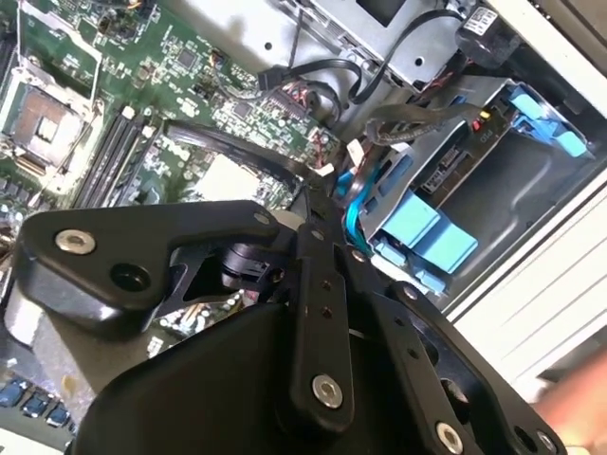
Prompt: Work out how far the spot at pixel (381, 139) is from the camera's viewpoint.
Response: about 20.3 cm

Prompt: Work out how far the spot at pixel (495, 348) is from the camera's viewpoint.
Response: about 44.7 cm

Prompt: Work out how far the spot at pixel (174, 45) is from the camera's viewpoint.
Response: about 30.0 cm

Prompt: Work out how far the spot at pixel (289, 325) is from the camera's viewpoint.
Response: about 8.0 cm

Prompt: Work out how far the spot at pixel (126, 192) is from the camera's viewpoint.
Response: about 34.5 cm

